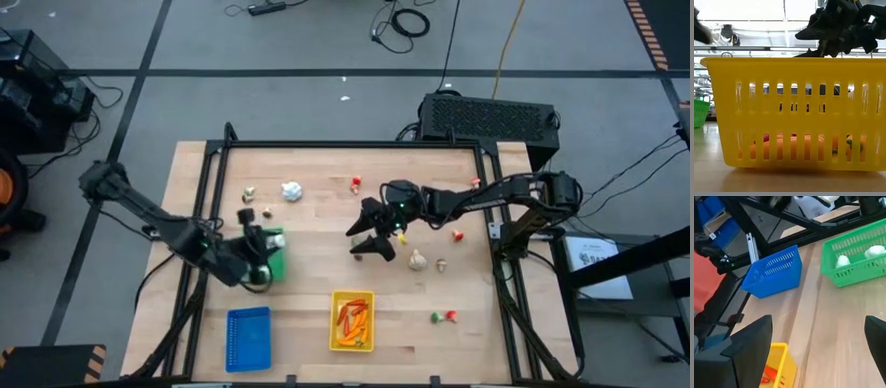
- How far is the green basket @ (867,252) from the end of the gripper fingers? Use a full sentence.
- Distance from the claw tips to the green basket @ (867,252) is estimated at 27.8 centimeters.
